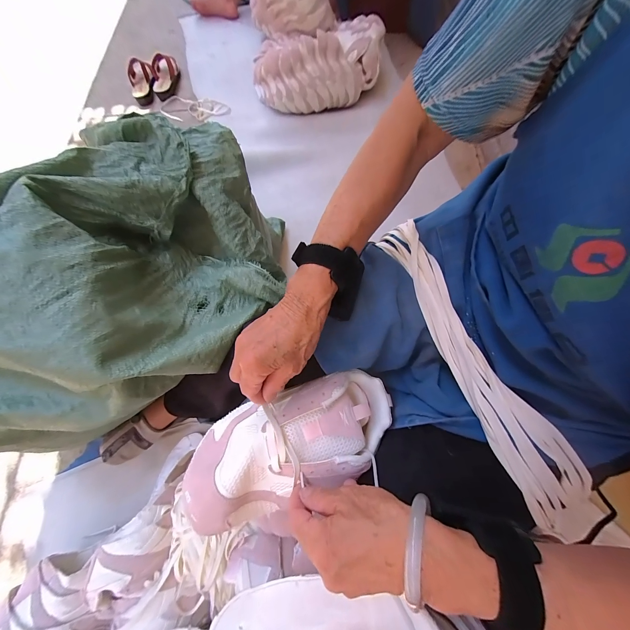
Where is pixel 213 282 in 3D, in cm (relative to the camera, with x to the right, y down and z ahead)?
(-16.9, -5.4, 44.7)

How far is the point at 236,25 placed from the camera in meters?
1.328

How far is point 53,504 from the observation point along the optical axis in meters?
0.605

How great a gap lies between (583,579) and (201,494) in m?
0.280

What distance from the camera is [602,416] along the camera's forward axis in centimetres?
26.3

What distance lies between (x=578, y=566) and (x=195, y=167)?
2.077 ft

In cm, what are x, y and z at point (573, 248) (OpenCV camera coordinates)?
(18.3, -4.7, 19.0)

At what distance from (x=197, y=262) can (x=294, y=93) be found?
2.754 ft

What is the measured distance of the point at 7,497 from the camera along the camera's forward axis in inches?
24.31

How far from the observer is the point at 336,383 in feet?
1.037

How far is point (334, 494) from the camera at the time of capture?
226 mm

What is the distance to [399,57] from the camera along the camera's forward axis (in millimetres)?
1193

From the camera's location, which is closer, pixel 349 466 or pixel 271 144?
pixel 349 466

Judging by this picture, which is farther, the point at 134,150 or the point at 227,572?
the point at 134,150

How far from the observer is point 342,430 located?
296 millimetres

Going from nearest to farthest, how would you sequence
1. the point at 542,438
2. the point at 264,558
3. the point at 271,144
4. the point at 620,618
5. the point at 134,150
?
the point at 620,618, the point at 542,438, the point at 264,558, the point at 134,150, the point at 271,144

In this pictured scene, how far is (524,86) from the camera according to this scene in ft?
0.646

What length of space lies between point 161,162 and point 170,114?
2.869 feet

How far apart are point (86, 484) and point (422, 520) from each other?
77.0cm

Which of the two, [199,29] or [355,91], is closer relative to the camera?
[355,91]

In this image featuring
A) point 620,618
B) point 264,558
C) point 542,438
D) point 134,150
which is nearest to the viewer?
point 620,618

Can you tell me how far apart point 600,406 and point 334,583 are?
293mm

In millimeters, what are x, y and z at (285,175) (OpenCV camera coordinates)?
(-100, -481, 921)
